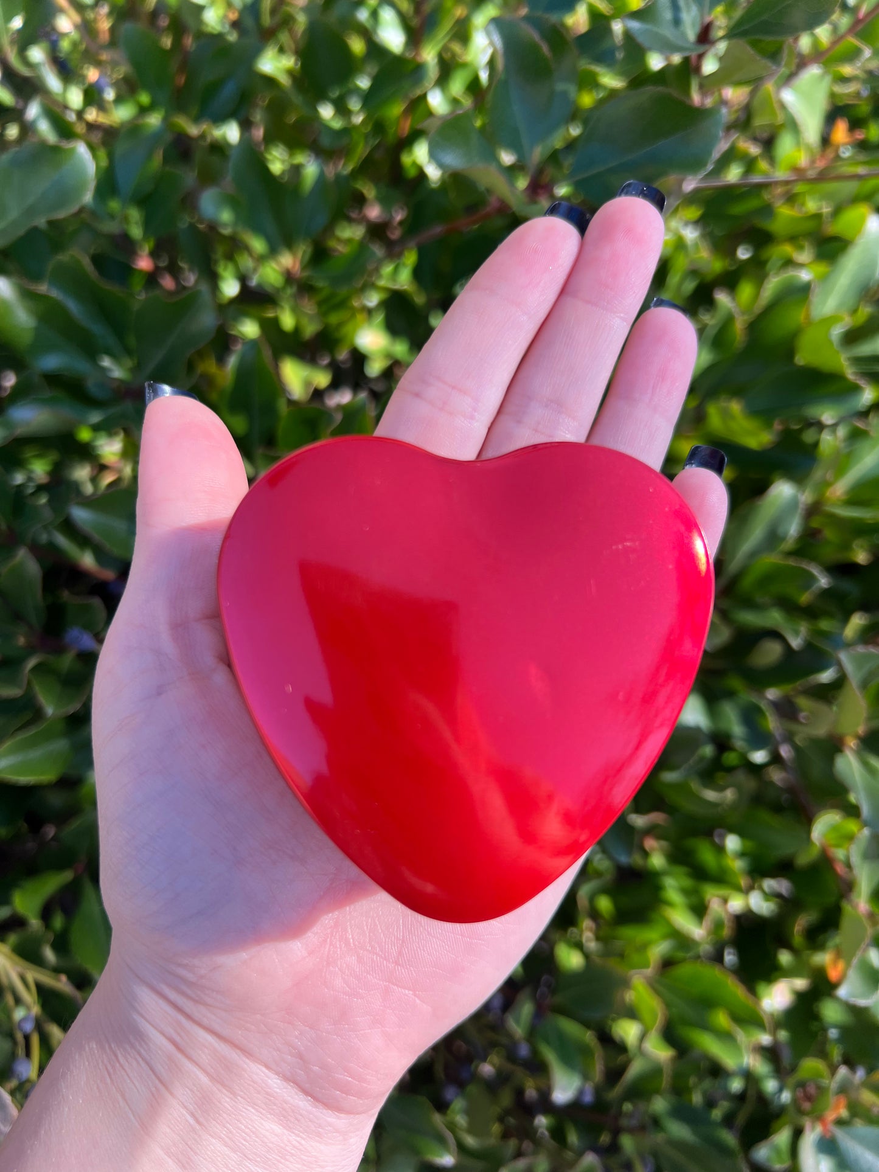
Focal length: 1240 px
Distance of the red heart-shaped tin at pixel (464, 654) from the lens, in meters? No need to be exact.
0.24 m.
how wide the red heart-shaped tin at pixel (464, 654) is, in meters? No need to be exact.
Close to 0.09 m.
